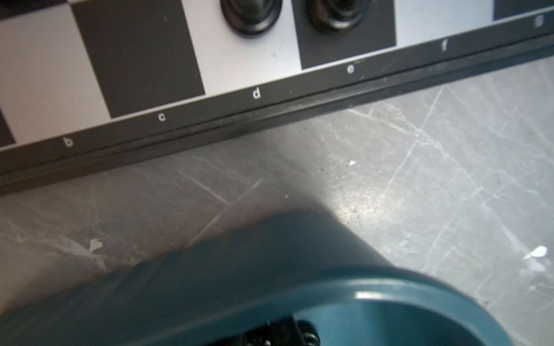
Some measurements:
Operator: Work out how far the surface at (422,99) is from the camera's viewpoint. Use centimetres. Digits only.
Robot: 11.1
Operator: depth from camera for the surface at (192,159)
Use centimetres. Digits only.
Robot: 10.1
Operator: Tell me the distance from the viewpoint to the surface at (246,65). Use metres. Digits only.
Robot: 0.077
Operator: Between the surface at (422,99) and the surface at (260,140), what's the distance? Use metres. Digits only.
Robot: 0.080
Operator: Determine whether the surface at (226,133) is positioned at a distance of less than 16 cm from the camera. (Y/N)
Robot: Y
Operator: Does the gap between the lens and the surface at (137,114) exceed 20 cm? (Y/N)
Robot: N
